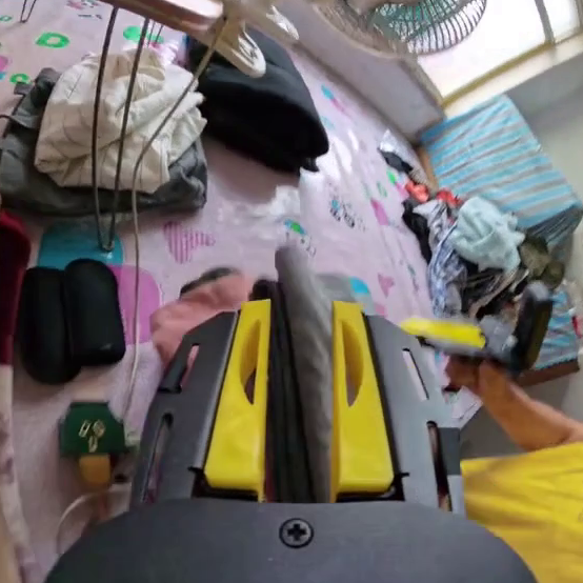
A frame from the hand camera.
[request] Roughly how far is point (42, 207) from point (279, 438) in the actual scene? In centimetres, please. Leave out the unit.
[reply] 45
[request] How far do you reckon point (395, 164) is from point (463, 142)? In centimetres, please. Leave out the unit.
[reply] 97
[request] Is point (463, 142) less than 430 cm away from where the picture was taken? True or false?
[reply] True
[request] Tell me how far into the scene point (395, 164) sits, measured from the camera. In centimetres, please. Leave out the unit.
[reply] 172
[request] Q: distance between point (194, 147) and point (481, 114)? In centimetres, please. Leave out the unit.
[reply] 259
[request] Is point (481, 114) or is point (279, 438) the farther one from the camera?
[reply] point (481, 114)
[request] Estimate the camera's range to point (194, 147). In centimetres, please. Leave out the unit.
[reply] 54
[request] how about point (42, 207), is it farther than 20 cm from the camera
True or false?
[reply] True
